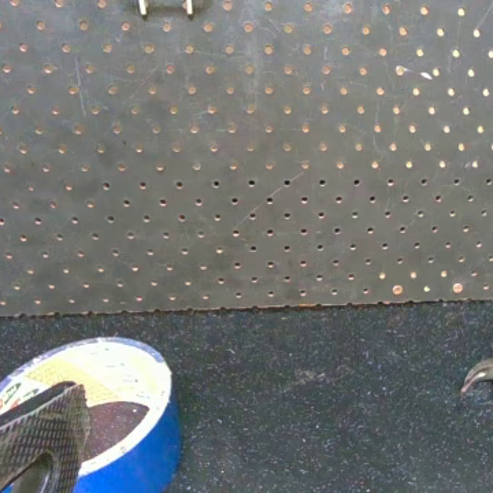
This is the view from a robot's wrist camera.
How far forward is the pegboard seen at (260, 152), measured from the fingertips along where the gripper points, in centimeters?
25.2

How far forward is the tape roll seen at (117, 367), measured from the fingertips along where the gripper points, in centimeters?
12.6

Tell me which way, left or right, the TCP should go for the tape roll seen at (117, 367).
left

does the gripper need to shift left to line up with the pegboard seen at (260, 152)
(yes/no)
Yes.

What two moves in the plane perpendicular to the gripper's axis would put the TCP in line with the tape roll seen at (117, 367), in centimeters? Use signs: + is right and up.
[-10.9, -11.4]

